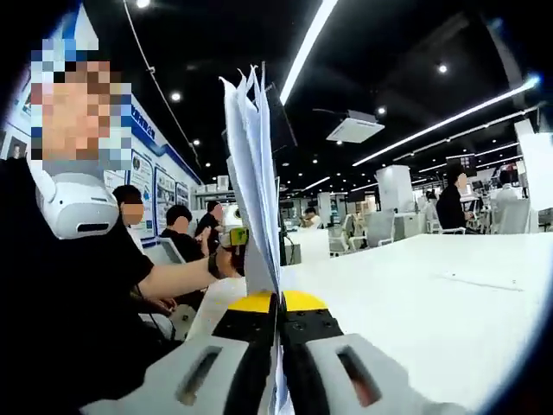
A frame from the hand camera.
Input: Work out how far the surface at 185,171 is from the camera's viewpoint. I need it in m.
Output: ~4.078 m.
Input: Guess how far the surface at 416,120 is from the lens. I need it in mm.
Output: ~2781 mm.
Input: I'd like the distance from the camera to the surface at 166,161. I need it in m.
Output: ~2.806 m.
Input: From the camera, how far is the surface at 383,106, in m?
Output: ~2.526 m.
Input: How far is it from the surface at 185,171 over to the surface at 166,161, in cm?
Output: ~130.1 cm.
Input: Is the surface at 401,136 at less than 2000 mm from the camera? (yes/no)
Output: No.
